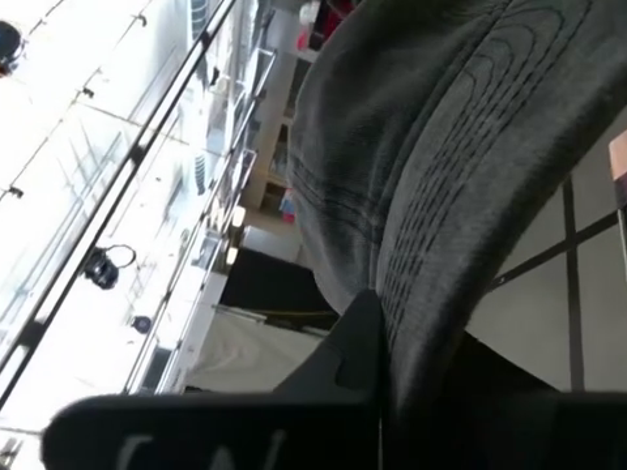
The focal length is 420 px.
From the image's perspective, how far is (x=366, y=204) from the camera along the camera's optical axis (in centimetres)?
12.6

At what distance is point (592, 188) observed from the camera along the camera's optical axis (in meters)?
2.008

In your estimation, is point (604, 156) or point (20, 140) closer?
point (604, 156)

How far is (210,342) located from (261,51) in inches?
136.15

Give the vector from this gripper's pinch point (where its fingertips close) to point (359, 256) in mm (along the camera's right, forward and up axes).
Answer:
(-5, 24, 13)

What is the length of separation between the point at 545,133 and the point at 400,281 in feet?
0.128

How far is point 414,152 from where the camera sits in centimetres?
10.6

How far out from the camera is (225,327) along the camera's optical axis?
486.9 centimetres

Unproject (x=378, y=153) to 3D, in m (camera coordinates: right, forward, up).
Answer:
(0.019, 0.124, 0.024)

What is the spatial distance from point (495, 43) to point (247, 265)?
511.0 centimetres

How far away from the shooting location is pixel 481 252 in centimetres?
6.8

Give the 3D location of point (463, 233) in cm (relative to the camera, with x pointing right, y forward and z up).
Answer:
(2.7, 7.3, 0.0)

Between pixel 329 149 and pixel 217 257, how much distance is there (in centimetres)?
491.5

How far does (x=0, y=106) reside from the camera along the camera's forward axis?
10.298 feet

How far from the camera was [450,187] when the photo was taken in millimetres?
83

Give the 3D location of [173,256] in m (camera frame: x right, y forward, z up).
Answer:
(-1.514, 4.739, -0.236)

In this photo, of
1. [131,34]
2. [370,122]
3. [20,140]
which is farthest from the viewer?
[131,34]

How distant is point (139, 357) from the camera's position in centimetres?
450.2

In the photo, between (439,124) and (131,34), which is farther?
(131,34)

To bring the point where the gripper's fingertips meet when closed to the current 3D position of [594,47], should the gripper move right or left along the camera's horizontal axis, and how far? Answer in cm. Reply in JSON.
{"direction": "right", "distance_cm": 2.7}

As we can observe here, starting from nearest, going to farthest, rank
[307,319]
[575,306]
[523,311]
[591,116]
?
[591,116]
[575,306]
[523,311]
[307,319]

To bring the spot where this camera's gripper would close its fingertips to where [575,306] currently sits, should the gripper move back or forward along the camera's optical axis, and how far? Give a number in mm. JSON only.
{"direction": "forward", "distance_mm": 1739}

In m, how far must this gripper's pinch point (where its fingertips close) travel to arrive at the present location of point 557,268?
2.314

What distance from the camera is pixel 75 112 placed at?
11.862ft

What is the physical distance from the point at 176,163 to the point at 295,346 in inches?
93.92

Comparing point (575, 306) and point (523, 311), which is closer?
point (575, 306)
